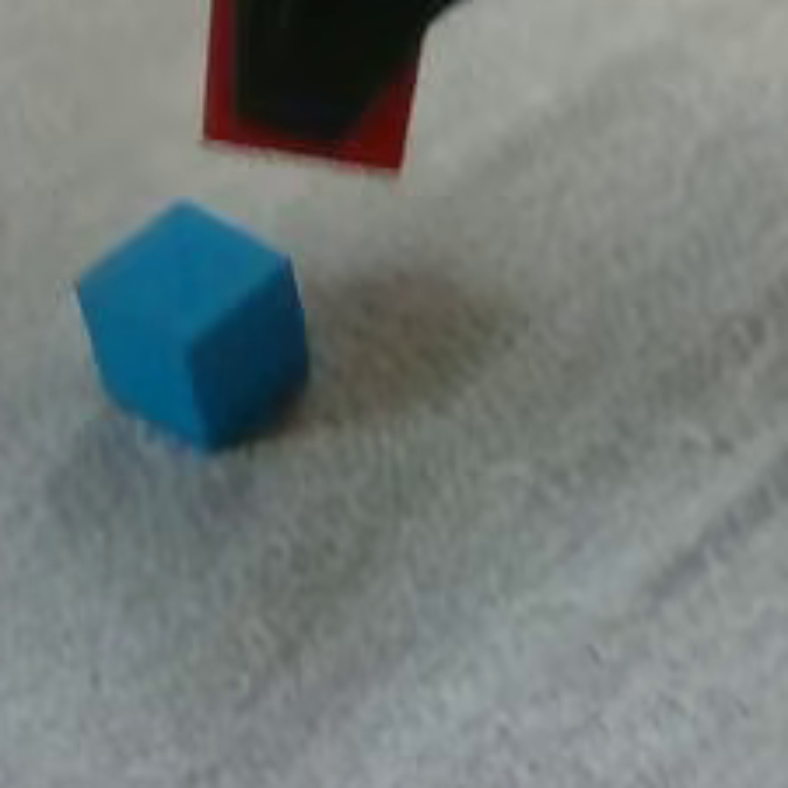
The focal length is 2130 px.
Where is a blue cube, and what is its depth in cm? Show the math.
Position in the image: (197, 334)
Opposite edges: (132, 238), (271, 423)
Size in the image = √((271 - 132)² + (423 - 238)²) = 231 px
Actual size ≈ 5.9 cm
Depth = focal length × actual size / size in the image = 2130 × 5.9 / 231 = 54.4 cm
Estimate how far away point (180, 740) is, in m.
0.491
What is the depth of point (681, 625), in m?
0.505
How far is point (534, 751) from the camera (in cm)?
48.3
